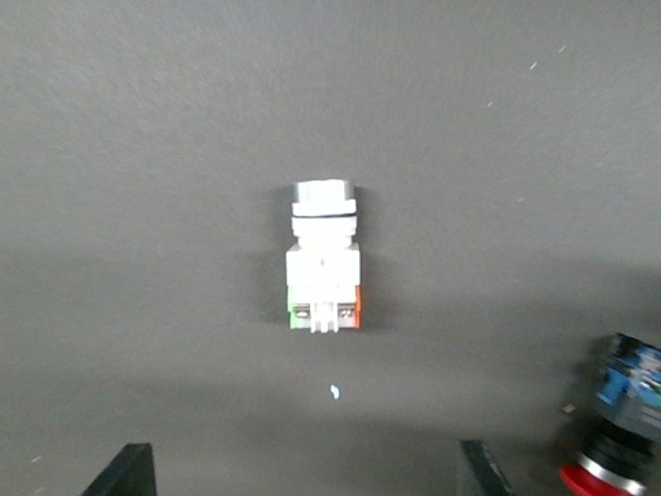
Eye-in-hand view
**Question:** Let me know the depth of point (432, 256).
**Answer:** 24.9 centimetres

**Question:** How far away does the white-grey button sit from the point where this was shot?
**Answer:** 21.7 centimetres

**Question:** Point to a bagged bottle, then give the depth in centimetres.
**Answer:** Bagged bottle not visible

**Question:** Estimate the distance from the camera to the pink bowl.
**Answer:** Not visible

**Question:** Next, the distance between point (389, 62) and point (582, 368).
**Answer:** 17.2 centimetres

